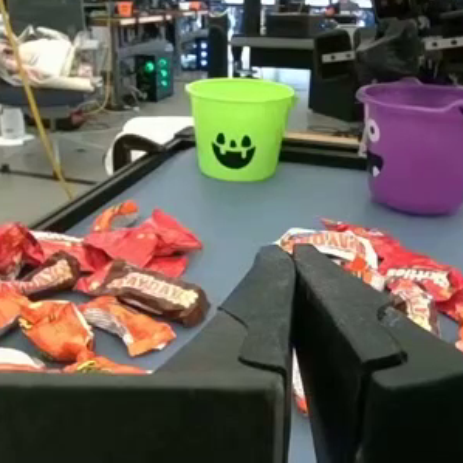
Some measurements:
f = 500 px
Would a positive result for the width of the green basket near [240, 106] minus the width of the orange candy bar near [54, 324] indicate a calculation mistake? Return JSON.
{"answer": "no"}
Two boxes are each made to snugly fit one item, the orange candy bar or the green basket near [240, 106]. Which box is made for the orange candy bar, the smaller box or the bigger box? Return JSON.
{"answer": "the smaller box"}
Tapping the orange candy bar on its left edge sends it which way, toward the centre or away from the centre of the image? Return JSON.
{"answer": "toward the centre"}
